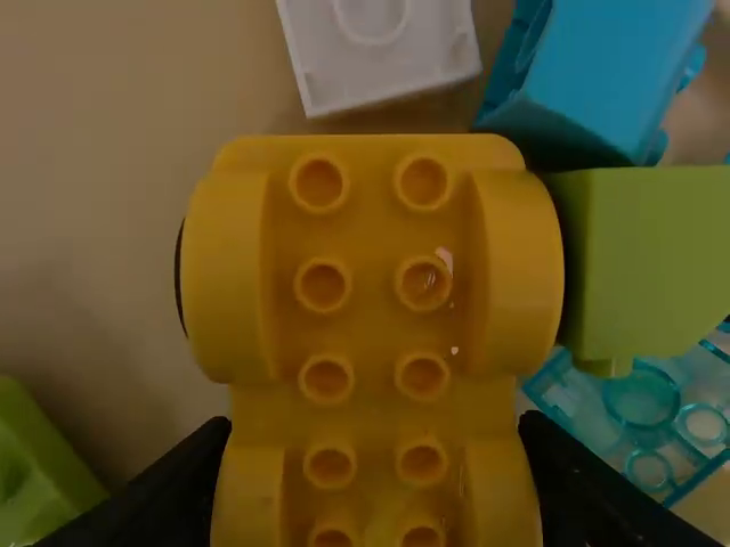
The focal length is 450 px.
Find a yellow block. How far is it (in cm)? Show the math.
Location: (372, 275)
Edges: (188, 340), (553, 340)
Size in the image = 553 - 188 = 365 px
Physical size ≈ 5.4 cm
Depth = focal length · physical size / size in the image = 450 · 5.4 / 365 = 6.7 cm
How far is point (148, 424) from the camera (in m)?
0.102
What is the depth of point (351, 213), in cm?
6.7
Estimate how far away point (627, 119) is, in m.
0.067
